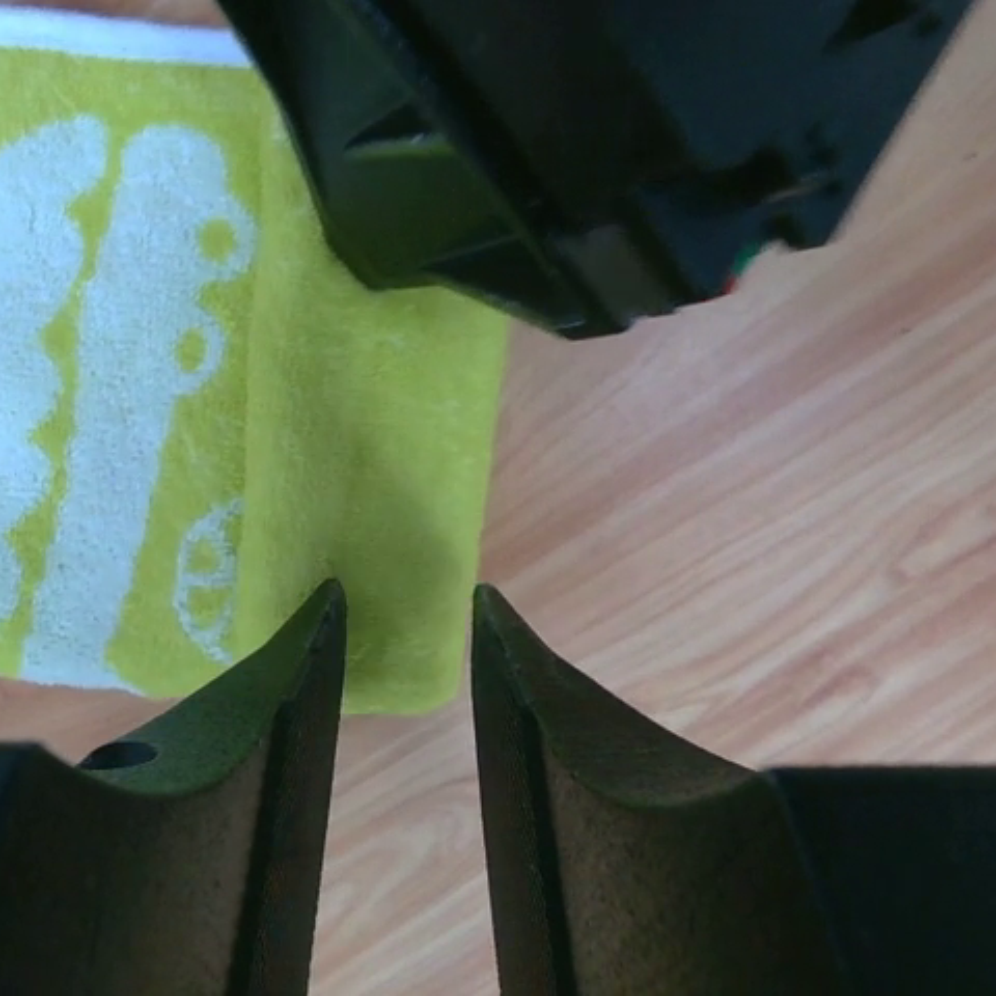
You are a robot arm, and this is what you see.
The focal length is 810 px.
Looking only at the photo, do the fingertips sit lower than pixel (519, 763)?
No.
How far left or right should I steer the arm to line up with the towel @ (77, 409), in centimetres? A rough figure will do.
6 cm left.
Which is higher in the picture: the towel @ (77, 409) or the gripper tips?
The towel @ (77, 409) is higher in the picture.
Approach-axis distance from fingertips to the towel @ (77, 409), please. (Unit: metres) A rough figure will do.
0.03 m or so.
